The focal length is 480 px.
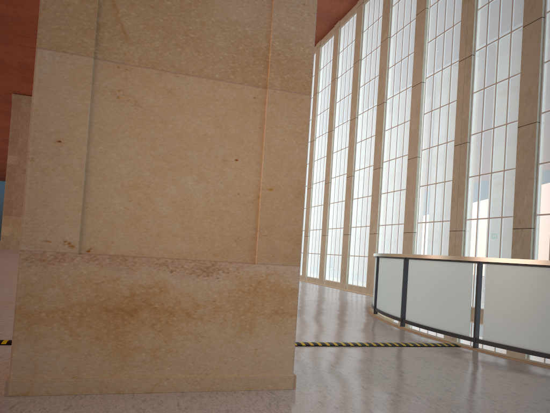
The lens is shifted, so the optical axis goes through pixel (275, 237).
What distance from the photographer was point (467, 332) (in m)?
9.35

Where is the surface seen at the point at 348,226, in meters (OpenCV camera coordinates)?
(4.39, -0.69, 28.23)

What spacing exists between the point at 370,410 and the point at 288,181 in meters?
2.71

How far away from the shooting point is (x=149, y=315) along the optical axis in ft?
16.9

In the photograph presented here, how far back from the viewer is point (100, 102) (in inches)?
199

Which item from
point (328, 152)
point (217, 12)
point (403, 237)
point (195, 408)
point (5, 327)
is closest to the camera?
point (195, 408)

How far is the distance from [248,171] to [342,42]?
29.0 m

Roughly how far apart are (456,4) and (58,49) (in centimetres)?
2004

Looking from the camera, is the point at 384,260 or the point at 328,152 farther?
the point at 328,152

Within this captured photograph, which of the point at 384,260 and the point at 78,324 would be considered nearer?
the point at 78,324

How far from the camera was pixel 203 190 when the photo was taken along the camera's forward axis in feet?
17.7

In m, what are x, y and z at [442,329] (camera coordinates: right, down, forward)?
(3.51, 1.93, 9.97)

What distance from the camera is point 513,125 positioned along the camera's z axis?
16.8m

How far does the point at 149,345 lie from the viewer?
16.9ft

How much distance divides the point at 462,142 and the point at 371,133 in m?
8.12

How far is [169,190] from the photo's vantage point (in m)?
5.27

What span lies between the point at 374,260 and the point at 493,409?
20.0 meters

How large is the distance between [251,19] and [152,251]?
293 centimetres

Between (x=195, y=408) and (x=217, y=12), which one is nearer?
(x=195, y=408)

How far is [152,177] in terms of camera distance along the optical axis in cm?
522

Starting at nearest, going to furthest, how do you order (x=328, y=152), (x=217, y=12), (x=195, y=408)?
(x=195, y=408) → (x=217, y=12) → (x=328, y=152)

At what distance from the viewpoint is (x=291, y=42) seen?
5687 millimetres

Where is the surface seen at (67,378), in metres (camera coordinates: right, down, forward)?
(-2.13, 1.45, 4.89)
